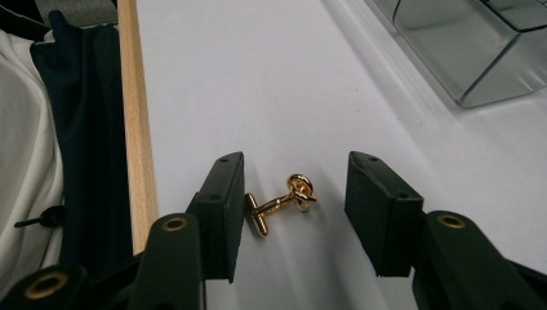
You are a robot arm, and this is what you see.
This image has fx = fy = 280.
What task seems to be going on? The gripper seems to be about to pick up a small shiny object from the white surface.
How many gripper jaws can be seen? Two gripper jaws can be seen.
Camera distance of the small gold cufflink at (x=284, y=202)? 106mm, roughly.
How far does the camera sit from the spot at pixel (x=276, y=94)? About 139mm.
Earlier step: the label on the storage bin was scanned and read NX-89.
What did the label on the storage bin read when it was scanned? The label on the storage bin read NX-89.
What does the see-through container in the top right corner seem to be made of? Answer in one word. Plastic
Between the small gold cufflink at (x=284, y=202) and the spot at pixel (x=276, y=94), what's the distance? Just about 58mm.
